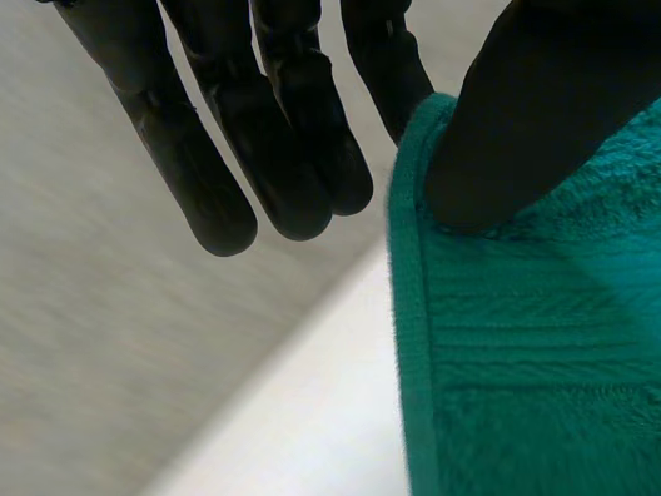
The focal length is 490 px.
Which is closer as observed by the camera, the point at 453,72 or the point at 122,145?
the point at 122,145

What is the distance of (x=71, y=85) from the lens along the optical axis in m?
0.54

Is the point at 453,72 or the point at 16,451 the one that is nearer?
the point at 16,451

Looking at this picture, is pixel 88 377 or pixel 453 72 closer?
pixel 88 377

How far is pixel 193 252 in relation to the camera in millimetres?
594

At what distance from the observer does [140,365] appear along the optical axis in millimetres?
565

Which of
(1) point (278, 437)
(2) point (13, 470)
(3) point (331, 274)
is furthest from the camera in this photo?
(3) point (331, 274)

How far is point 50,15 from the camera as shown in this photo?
53.4 cm

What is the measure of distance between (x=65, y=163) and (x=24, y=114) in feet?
0.20

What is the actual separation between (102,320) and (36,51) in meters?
0.29

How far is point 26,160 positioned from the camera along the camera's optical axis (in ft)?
1.71

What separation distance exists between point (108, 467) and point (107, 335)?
14.5cm

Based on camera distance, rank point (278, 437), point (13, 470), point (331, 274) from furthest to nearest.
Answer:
point (331, 274)
point (13, 470)
point (278, 437)

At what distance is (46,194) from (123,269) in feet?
0.36

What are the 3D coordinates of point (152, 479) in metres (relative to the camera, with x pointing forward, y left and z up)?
(0.529, 0.189, -0.245)

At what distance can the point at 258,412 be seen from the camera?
19.04 inches

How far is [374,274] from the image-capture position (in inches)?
22.29

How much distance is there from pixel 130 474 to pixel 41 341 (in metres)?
0.18

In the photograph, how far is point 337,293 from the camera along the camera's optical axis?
1.962ft

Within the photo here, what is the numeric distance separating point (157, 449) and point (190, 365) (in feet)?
0.33

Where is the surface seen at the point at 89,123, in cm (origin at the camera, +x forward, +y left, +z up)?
(54.7, 26.3, 13.7)

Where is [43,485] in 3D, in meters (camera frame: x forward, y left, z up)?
(0.521, 0.297, -0.246)

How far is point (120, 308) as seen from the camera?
55.7cm
